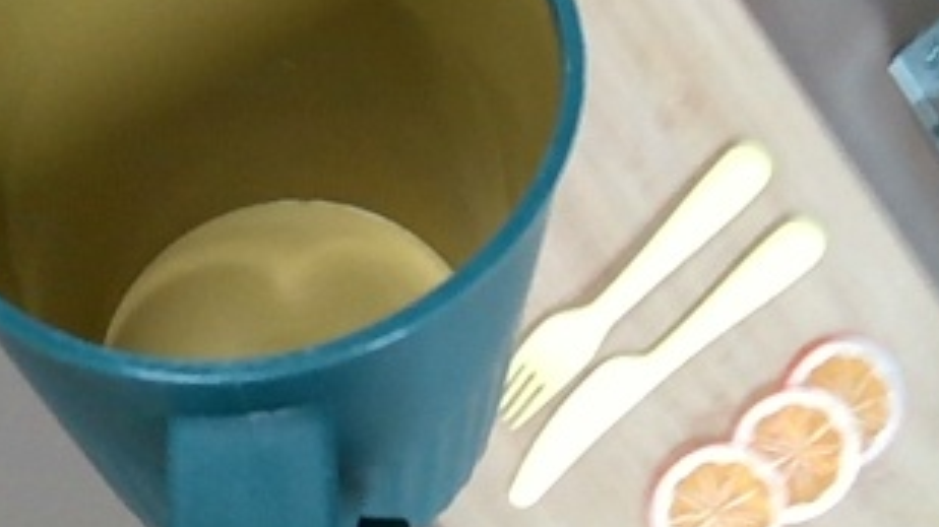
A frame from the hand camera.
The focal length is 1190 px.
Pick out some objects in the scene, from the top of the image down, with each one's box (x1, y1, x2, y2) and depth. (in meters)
wooden fork: [500, 140, 774, 430]; 0.492 m
wooden knife: [509, 216, 826, 509]; 0.508 m
orange slice: [784, 335, 905, 460]; 0.516 m
orange slice: [735, 387, 863, 524]; 0.511 m

